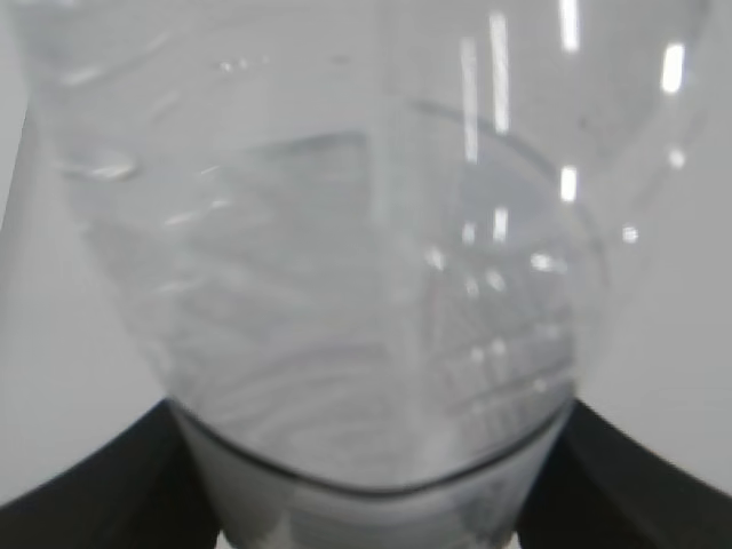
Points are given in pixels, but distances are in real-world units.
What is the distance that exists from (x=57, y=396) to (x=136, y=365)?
0.058 m

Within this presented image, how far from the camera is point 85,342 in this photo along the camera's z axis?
0.424 m

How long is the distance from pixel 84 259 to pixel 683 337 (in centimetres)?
42.6

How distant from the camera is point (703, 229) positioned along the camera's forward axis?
339mm

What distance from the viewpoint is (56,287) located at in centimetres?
44.2

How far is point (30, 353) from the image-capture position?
42.3 cm

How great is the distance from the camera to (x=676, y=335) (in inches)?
12.90

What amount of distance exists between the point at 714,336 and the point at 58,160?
19.16 inches

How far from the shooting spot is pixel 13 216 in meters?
0.465

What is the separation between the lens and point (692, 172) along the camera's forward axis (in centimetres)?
35.6

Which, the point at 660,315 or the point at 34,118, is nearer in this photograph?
the point at 660,315

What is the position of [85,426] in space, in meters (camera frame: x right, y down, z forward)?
(-0.200, 0.122, 0.400)

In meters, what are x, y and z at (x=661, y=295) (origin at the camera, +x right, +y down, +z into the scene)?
(0.173, 0.025, 0.335)

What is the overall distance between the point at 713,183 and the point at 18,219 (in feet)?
1.679

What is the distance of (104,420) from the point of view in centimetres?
40.1

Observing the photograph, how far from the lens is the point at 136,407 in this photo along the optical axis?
40.0 centimetres

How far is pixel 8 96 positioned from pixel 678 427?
563 mm

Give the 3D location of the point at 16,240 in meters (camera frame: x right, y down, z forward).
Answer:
(-0.285, -0.011, 0.458)

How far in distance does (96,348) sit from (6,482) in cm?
10.4
